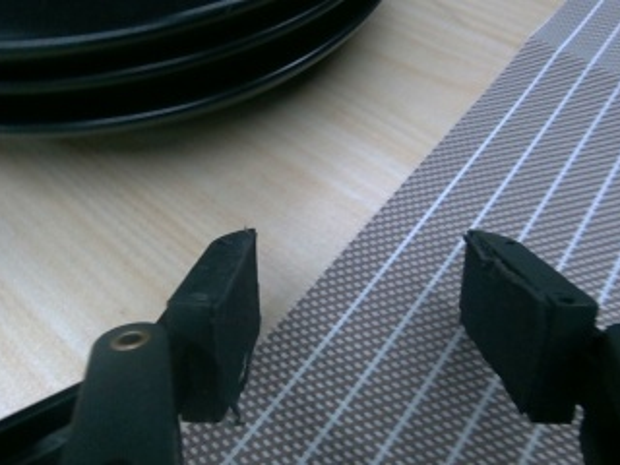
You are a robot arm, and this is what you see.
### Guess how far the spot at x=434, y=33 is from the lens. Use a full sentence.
The depth of the spot at x=434, y=33 is 17 cm.

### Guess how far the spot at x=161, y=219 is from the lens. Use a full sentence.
The depth of the spot at x=161, y=219 is 13 cm.

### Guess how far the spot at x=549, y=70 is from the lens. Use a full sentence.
The depth of the spot at x=549, y=70 is 16 cm.

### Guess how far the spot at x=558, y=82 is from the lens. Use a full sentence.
The depth of the spot at x=558, y=82 is 15 cm.

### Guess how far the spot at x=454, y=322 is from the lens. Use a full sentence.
The depth of the spot at x=454, y=322 is 11 cm.

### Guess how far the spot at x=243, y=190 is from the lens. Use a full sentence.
The depth of the spot at x=243, y=190 is 13 cm.

